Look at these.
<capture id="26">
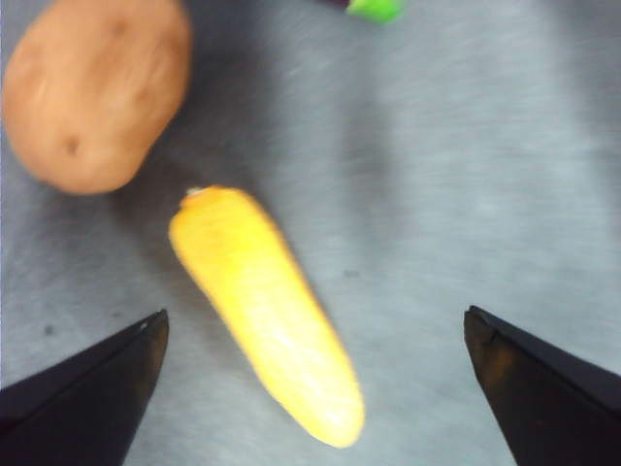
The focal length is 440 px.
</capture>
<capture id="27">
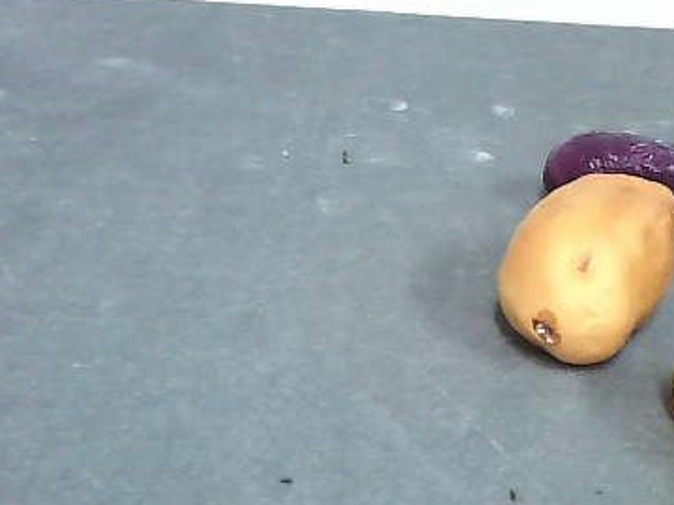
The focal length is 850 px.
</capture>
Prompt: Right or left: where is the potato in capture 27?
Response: Right

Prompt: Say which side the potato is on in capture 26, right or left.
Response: Left

